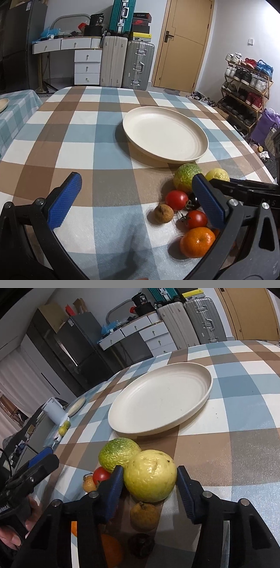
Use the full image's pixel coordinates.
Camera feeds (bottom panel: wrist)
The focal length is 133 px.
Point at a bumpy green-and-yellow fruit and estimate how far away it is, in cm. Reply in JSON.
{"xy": [119, 453], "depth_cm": 13.6}
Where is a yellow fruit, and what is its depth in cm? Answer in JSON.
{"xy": [150, 475], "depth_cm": 9.8}
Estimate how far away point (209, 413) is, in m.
0.17
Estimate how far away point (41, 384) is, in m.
2.31
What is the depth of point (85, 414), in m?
0.40
